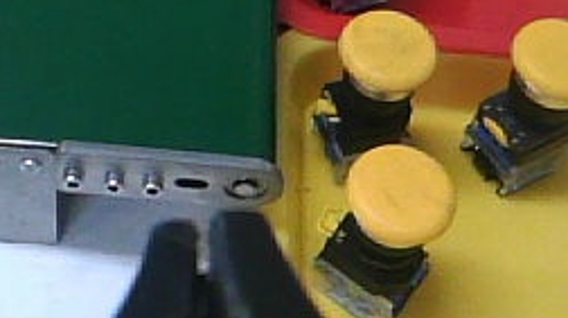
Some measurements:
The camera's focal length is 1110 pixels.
the yellow button at (397, 186) width, estimated (cm): 3.6
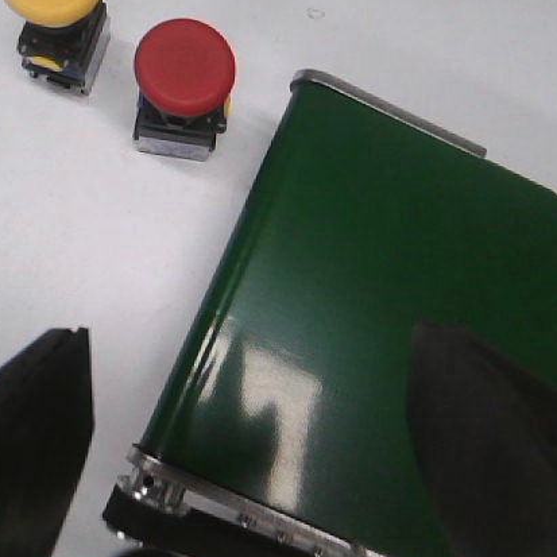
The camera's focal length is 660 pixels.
the red button at (185, 60) width, estimated (cm): 3.7
